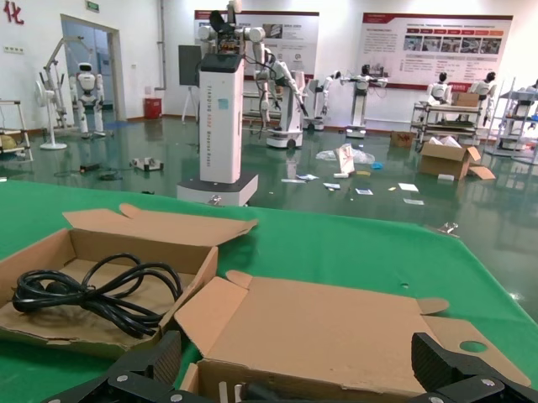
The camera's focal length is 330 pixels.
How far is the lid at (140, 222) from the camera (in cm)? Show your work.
Actual span ~ 30.8 cm
Edge pixels: (65, 213), (241, 235)
Span in the image = sqrt((241 - 65)**2 + (235 - 213)**2) = 177 px
Depth = focal length * actual span / span in the image = 330 * 30.8 / 177 = 57.4 cm
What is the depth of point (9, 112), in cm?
436.6
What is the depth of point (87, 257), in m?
0.526
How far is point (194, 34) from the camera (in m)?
6.655
